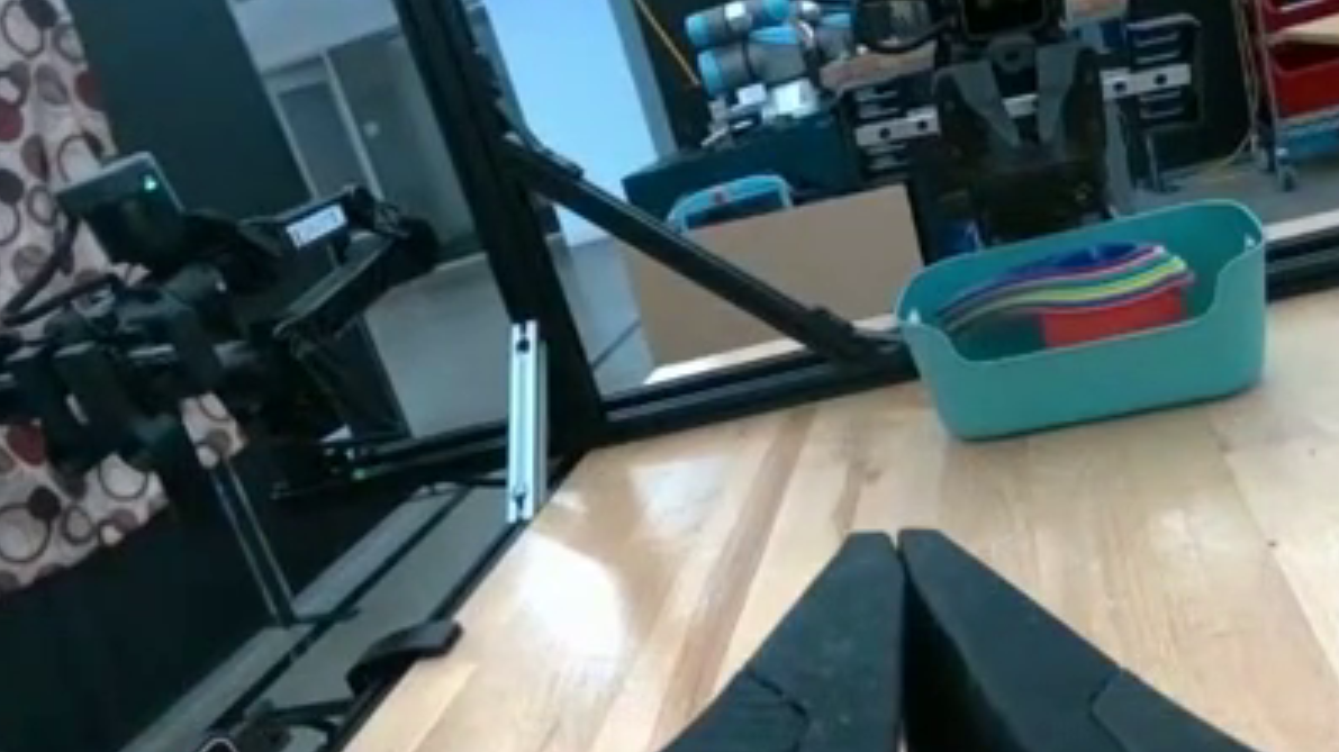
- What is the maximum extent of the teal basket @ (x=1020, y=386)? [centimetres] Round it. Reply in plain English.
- I'd say 18 cm.
